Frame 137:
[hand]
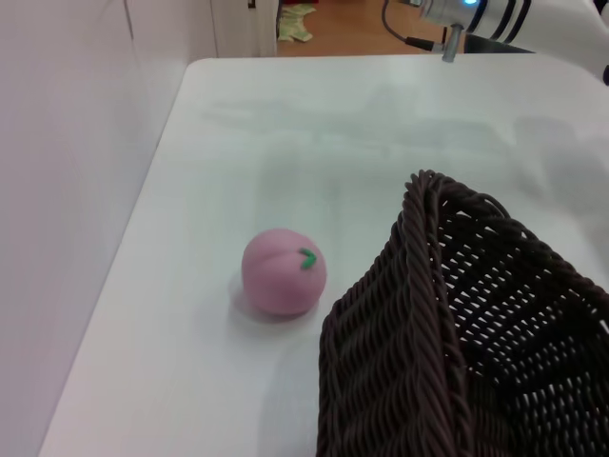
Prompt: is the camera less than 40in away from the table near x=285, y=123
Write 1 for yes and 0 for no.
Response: 1

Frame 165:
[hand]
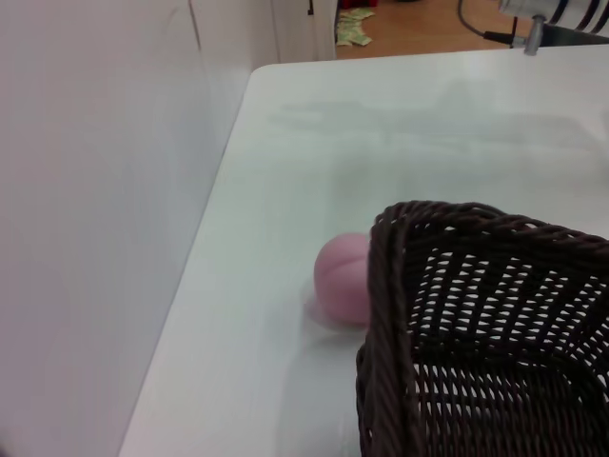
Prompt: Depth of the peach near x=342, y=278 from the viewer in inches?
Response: 15.8in

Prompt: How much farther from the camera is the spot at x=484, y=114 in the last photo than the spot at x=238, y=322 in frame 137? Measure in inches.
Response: 7.2in

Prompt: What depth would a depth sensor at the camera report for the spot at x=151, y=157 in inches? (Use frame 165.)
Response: 16.8in

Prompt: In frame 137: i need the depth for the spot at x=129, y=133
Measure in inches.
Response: 21.2in

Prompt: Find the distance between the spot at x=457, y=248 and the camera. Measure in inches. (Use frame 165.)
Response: 13.3in

